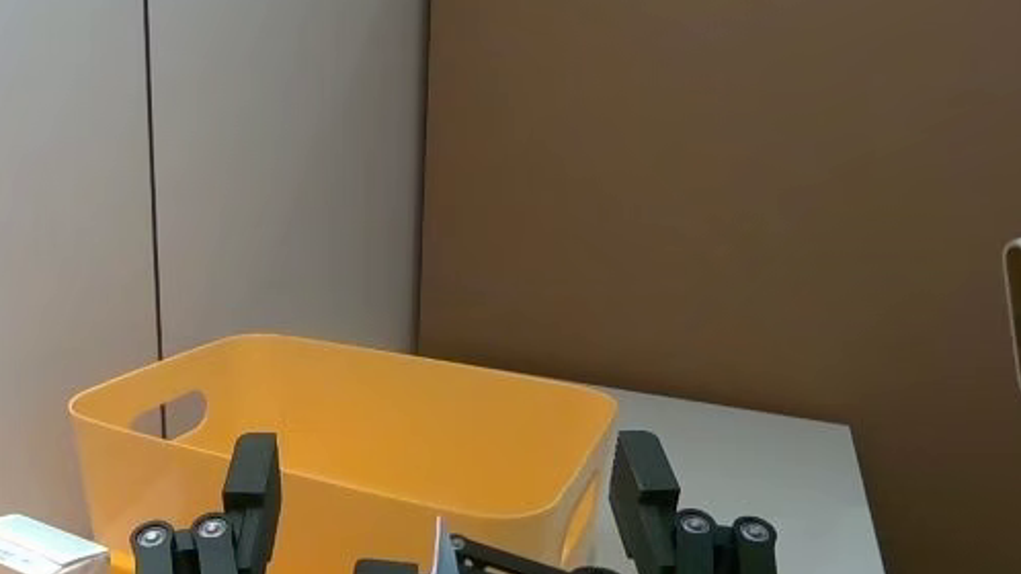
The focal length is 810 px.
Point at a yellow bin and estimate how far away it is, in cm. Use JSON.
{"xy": [396, 441], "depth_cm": 60.0}
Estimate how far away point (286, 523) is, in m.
0.404
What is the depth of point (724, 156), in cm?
80.8
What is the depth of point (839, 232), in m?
0.779
